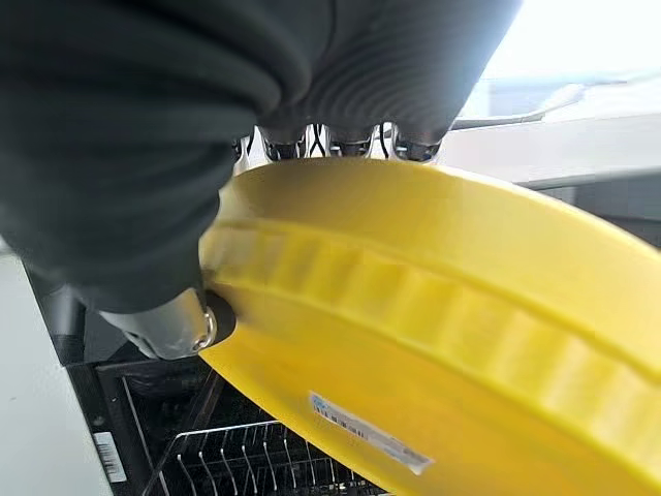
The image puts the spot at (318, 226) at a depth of 76 mm.
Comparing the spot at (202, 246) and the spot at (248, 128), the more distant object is the spot at (202, 246).
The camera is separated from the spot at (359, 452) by 206 mm.
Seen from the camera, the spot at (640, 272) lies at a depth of 65 mm.
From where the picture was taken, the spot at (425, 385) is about 76 mm away.
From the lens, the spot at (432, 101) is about 80 mm away.
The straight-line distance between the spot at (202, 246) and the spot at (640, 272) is 104 mm.
